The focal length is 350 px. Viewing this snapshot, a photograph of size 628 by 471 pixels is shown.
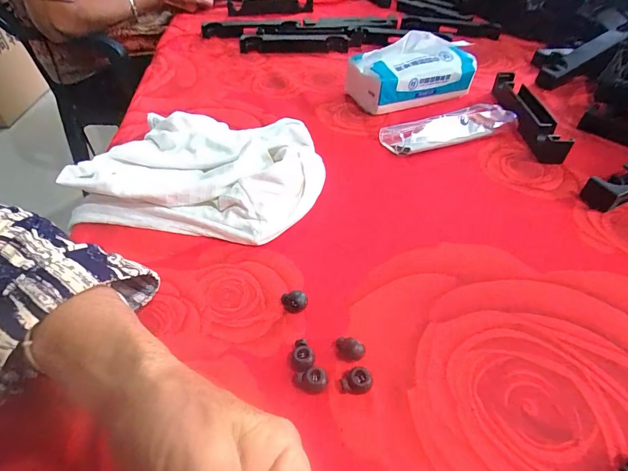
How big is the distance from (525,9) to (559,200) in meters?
0.488

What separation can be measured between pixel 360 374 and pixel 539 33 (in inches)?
31.71

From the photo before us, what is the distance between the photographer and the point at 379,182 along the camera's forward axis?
381 millimetres

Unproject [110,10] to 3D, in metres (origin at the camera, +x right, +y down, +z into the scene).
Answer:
(-0.409, -0.452, 0.710)

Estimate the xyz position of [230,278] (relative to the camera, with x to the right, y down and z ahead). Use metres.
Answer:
(-0.067, 0.035, 0.283)

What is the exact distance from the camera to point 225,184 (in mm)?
308

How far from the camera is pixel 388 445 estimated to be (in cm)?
20.0

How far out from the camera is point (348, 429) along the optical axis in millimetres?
207

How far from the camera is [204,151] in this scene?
35.4cm

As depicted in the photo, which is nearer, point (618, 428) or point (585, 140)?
point (618, 428)

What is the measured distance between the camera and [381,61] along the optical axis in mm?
447

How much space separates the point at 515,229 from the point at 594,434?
16.6 cm

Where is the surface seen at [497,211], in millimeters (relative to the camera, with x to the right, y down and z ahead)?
(173, -22, 333)

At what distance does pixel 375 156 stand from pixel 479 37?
18.26 inches

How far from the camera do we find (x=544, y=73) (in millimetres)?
522

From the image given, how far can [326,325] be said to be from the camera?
0.838 feet

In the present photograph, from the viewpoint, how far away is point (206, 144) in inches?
14.16

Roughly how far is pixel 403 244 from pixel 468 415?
5.57 inches

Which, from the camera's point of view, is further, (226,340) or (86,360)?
(226,340)

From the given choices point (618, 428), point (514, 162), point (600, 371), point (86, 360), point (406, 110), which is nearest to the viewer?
point (86, 360)

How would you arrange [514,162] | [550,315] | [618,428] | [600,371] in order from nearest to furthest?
[618,428]
[600,371]
[550,315]
[514,162]

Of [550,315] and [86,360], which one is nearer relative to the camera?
[86,360]

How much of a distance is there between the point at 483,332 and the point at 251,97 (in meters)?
0.429
